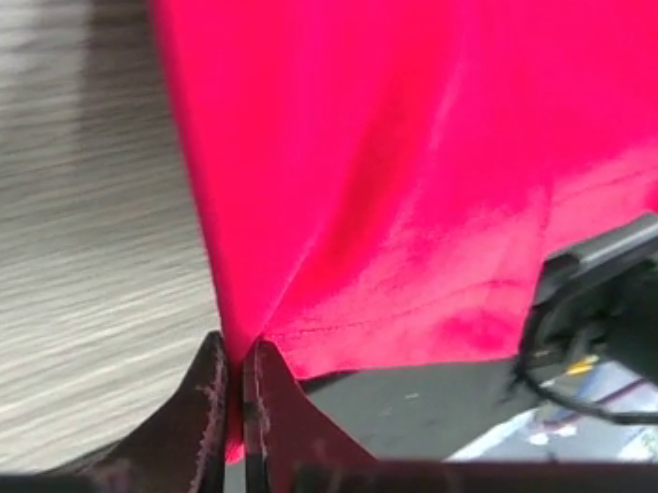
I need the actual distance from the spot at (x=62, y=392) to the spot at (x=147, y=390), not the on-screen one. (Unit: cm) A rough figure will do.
3cm
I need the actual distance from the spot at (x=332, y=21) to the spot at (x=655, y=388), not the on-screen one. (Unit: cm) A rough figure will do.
39cm
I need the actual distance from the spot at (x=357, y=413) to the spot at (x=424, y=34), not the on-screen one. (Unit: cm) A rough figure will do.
17cm
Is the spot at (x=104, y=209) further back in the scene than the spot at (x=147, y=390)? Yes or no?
No
